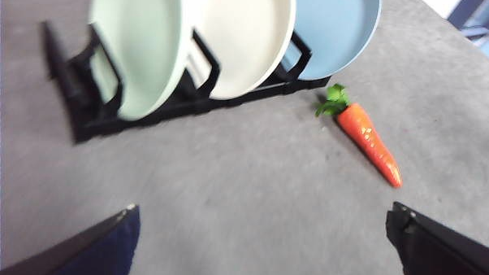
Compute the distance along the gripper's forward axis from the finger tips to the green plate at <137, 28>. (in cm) 35.4
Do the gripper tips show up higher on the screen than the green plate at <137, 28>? no
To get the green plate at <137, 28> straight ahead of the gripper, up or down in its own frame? up
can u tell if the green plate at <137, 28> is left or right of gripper left
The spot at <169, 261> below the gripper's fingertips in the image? yes
